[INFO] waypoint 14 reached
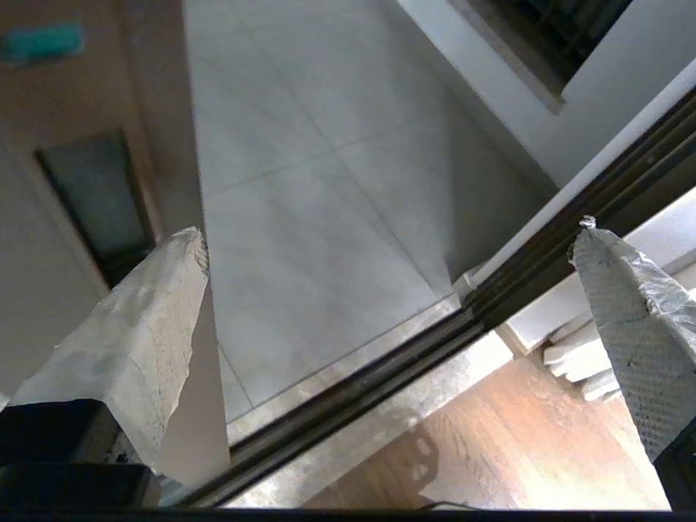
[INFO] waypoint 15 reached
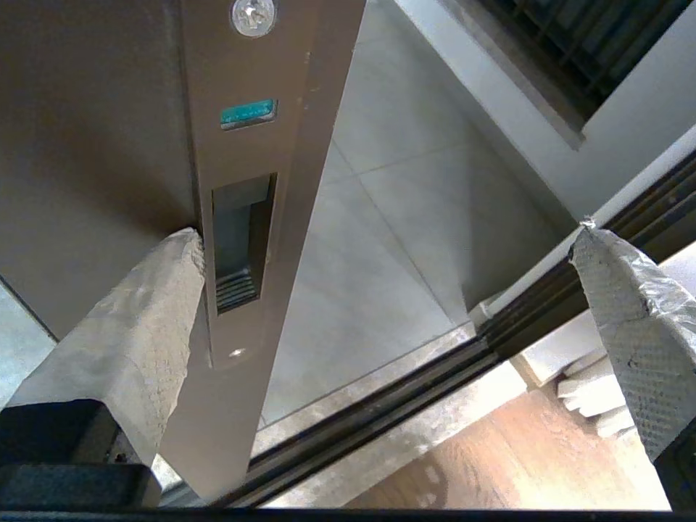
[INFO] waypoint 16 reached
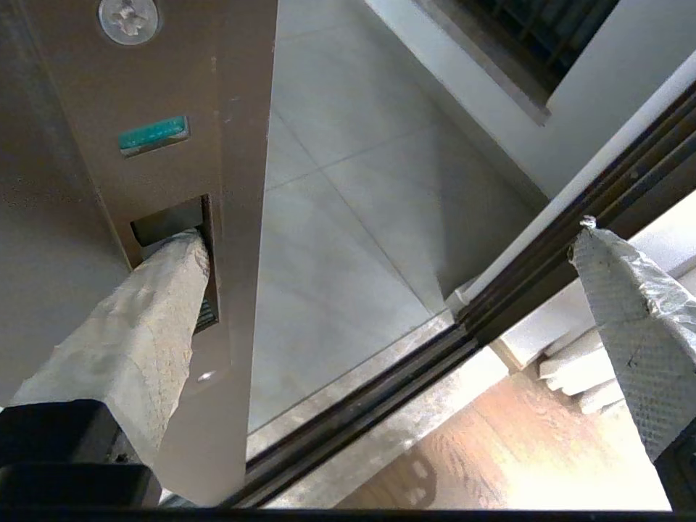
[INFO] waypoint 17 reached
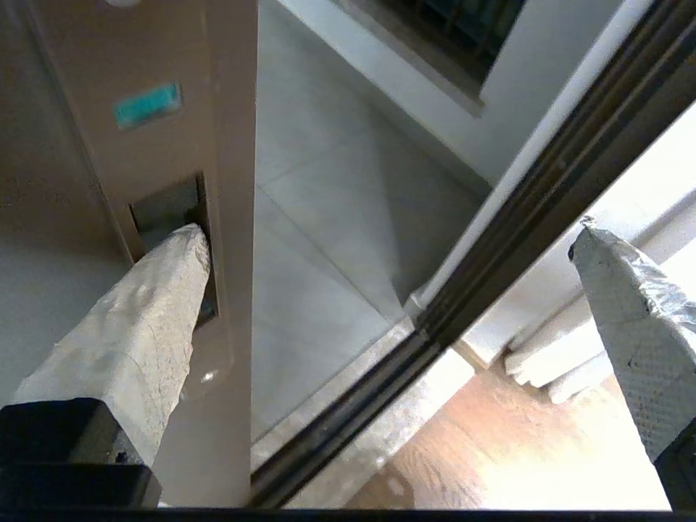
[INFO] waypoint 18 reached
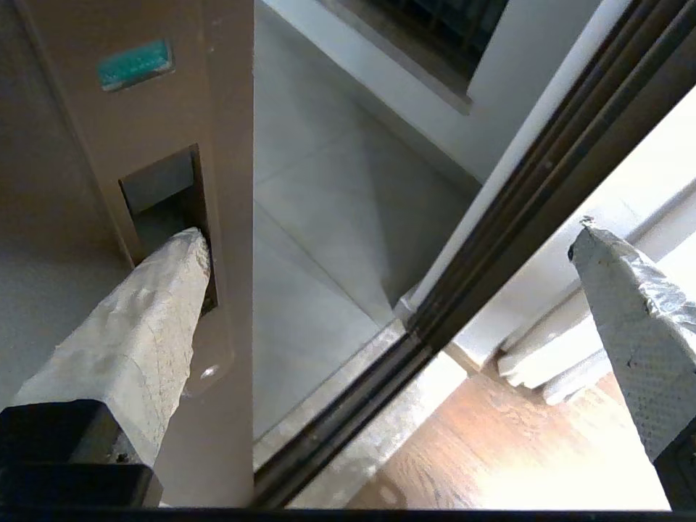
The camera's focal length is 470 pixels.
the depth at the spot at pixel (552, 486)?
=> 1.12 metres
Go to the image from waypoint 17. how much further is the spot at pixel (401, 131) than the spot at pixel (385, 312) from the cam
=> 0.35 metres
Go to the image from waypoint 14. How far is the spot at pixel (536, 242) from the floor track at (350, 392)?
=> 0.56 metres
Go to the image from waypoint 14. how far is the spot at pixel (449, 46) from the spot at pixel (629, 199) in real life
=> 1.08 metres
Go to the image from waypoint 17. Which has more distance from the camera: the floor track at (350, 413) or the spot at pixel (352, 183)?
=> The spot at pixel (352, 183)
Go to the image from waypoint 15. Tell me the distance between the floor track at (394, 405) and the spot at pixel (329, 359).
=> 0.20 metres
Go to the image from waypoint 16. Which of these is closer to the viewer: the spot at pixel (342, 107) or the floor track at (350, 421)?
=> The floor track at (350, 421)
